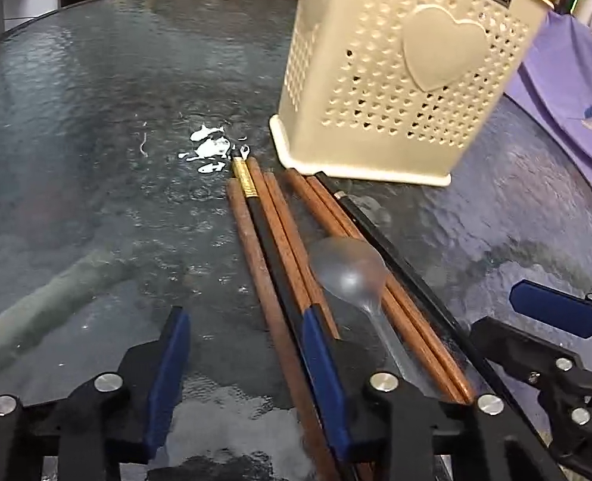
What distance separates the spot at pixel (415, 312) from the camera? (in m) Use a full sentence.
Measured from the camera, the spot at pixel (415, 312) is 0.168 metres away.
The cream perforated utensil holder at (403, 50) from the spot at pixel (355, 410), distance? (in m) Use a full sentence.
Between the cream perforated utensil holder at (403, 50) and the spot at pixel (355, 410), the distance is 0.164 metres.
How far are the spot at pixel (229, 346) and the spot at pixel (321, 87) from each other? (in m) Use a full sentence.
The actual distance between the spot at pixel (229, 346) and the spot at pixel (321, 87) is close to 0.131 metres.
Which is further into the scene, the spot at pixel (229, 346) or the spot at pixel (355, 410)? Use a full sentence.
Of the spot at pixel (229, 346) and the spot at pixel (355, 410), the one farther from the camera is the spot at pixel (229, 346).
